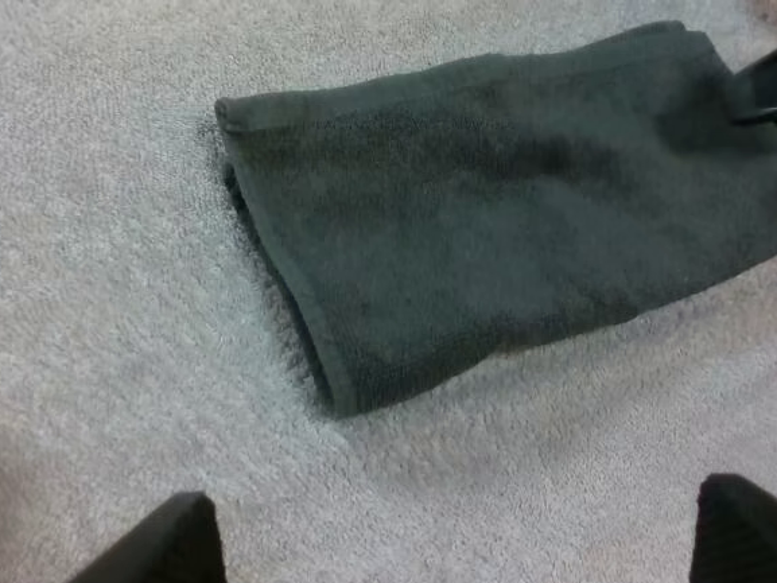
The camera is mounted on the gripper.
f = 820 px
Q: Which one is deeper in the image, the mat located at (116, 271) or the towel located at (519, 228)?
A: towel
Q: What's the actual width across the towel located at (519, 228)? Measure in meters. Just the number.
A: 0.142
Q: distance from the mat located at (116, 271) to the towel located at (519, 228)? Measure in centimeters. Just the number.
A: 17.5
